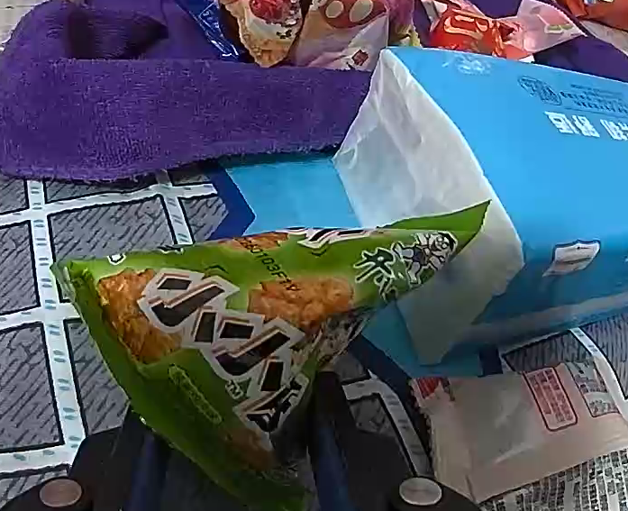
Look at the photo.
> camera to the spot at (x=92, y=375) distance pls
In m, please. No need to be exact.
Depth: 0.13 m.
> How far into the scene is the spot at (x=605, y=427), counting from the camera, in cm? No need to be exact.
Depth: 13 cm.
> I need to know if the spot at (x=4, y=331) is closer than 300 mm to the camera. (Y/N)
Y
